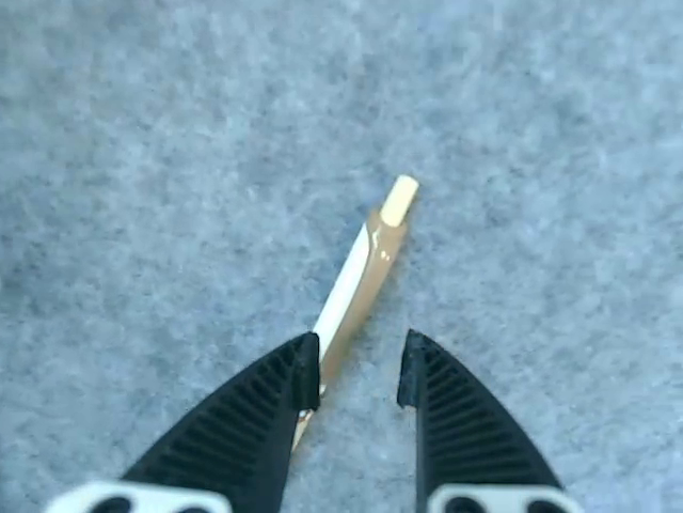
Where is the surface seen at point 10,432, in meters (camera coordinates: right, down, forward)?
(-0.115, 0.058, 0.160)

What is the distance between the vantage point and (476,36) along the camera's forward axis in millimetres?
111

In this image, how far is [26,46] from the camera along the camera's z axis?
4.38 inches

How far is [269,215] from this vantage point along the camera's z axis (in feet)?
0.421

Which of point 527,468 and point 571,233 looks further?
point 571,233

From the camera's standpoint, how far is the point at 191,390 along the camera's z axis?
15.2 cm

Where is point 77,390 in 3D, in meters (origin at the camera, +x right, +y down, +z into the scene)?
(-0.088, 0.042, 0.152)

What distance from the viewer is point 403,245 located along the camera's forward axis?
0.434 feet

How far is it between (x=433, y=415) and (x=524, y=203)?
0.204 ft

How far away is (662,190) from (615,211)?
0.041ft

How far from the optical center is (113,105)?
4.60 inches

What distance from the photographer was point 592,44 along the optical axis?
111 millimetres

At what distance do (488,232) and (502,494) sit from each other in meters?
0.071

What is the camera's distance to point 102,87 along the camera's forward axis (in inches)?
4.53

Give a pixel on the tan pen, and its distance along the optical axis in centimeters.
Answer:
[368,267], 12.9 centimeters

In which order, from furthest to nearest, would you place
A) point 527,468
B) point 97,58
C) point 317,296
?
point 317,296, point 97,58, point 527,468

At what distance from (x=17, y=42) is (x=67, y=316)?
0.243 feet

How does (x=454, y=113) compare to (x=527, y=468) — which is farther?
(x=454, y=113)
